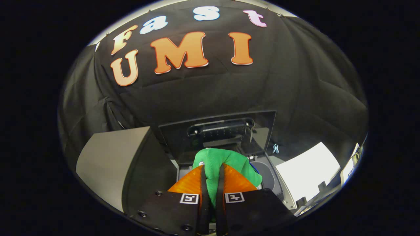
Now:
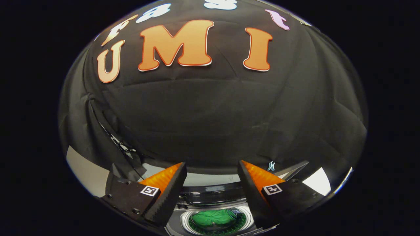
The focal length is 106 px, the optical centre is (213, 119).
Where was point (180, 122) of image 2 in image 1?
[191, 110]
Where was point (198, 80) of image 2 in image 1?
[200, 77]
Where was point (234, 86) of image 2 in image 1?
[227, 78]
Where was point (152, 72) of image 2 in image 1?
[166, 74]
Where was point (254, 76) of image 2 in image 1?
[241, 69]
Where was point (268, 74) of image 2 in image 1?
[252, 66]
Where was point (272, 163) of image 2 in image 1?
[276, 146]
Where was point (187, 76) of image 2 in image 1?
[192, 74]
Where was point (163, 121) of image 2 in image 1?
[178, 111]
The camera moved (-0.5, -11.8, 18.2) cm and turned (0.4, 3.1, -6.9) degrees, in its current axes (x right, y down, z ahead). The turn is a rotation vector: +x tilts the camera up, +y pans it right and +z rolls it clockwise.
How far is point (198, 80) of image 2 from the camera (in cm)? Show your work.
Same point in image 1: (200, 77)
Lens distortion: too large to triangulate
Estimated depth ≈ 48.7 cm
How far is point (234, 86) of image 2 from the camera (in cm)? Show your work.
Same point in image 1: (227, 78)
Lens distortion: too large to triangulate
Estimated depth ≈ 52.6 cm
